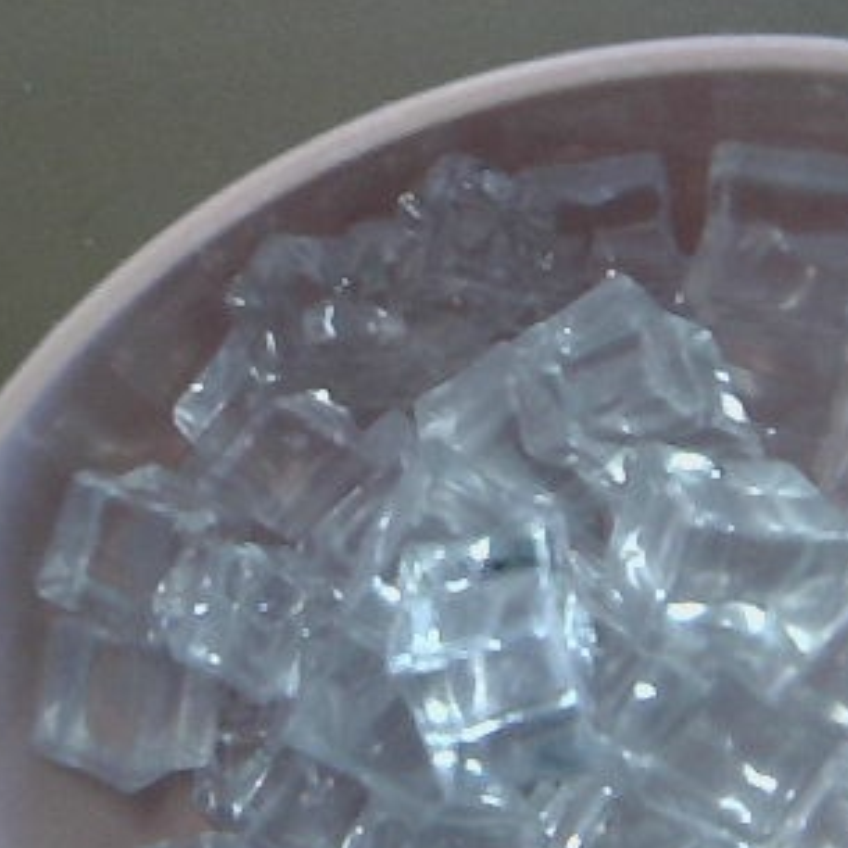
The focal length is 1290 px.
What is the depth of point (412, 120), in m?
0.133
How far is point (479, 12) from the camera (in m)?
0.228
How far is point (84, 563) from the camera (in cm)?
19.2
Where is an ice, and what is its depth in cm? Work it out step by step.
Pixel: (129, 715)
Edge pixels: (43, 682), (208, 748)
Apparent span = √((208 - 43)² + (748 - 682)²) = 178 px
Physical span ≈ 2.8 cm
Depth = focal length · physical span / apparent span = 1290 · 2.8 / 178 = 20.3 cm
